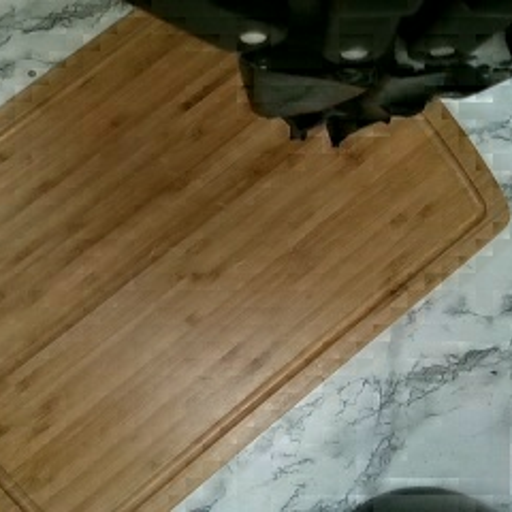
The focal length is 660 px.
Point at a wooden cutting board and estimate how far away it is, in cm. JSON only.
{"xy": [169, 278], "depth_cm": 45.5}
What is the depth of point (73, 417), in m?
0.438
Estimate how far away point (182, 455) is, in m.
0.433
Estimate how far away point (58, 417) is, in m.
0.439
